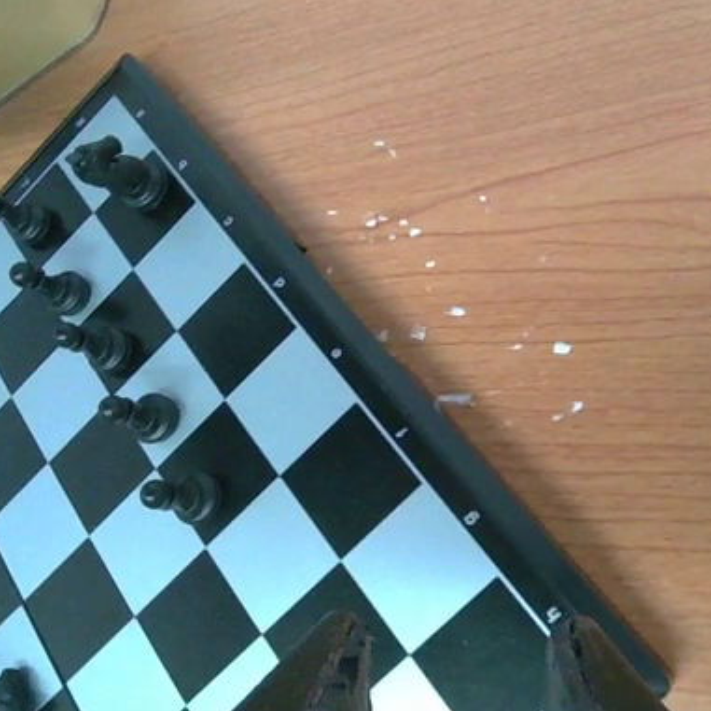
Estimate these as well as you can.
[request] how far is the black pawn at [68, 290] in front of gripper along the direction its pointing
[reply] About 0.16 m, forward only.
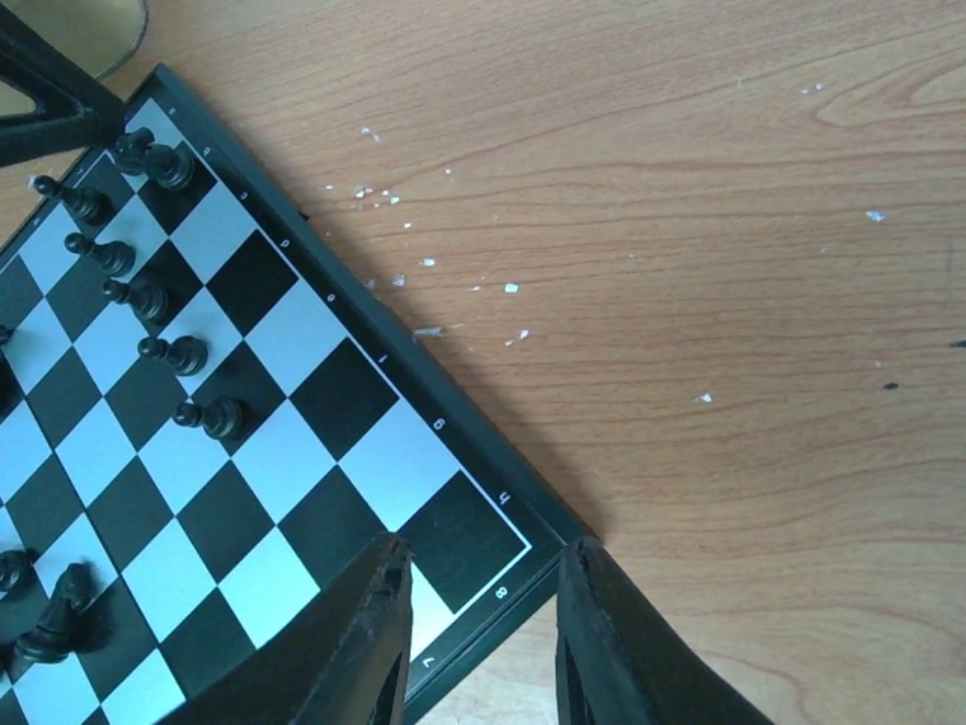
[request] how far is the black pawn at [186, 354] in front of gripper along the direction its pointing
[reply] About 0.12 m, forward only.
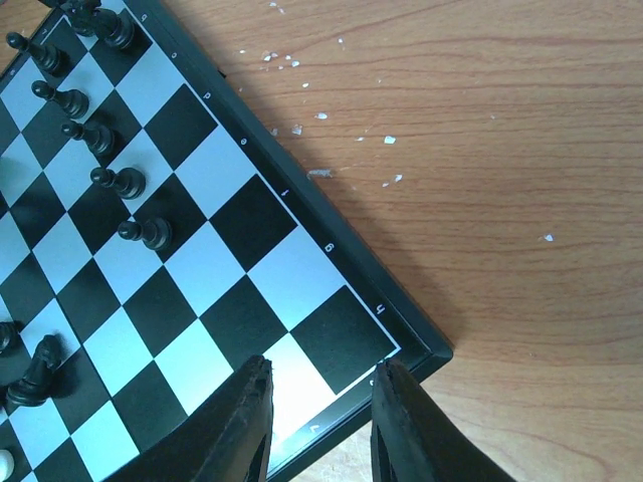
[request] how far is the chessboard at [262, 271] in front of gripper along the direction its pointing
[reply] About 0.07 m, forward only.
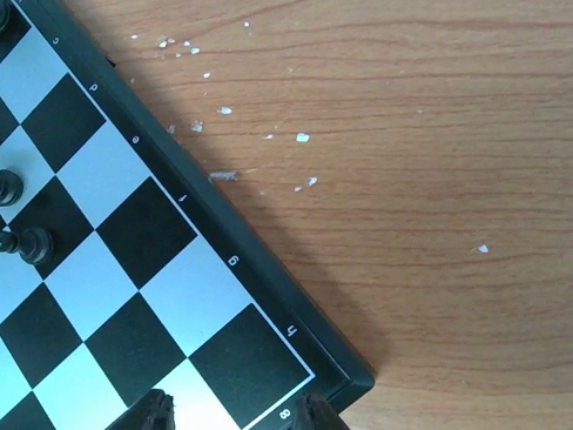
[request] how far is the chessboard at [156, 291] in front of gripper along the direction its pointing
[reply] About 0.08 m, forward only.
